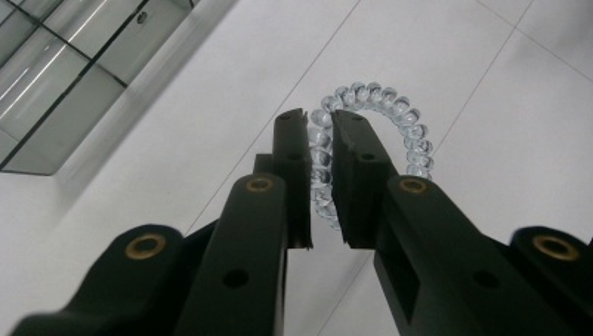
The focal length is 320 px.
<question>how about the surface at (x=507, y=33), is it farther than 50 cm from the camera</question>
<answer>nope</answer>
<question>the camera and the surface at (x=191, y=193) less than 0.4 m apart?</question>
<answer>yep</answer>
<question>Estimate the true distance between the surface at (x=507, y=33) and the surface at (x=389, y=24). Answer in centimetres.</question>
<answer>roughly 8.0 cm</answer>
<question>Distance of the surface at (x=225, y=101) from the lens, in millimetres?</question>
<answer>Approximately 188 mm.</answer>
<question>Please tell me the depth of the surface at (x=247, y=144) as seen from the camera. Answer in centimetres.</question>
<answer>Approximately 18.6 cm.</answer>
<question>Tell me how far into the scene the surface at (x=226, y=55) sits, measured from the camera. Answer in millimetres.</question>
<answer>Maybe 191 mm.</answer>
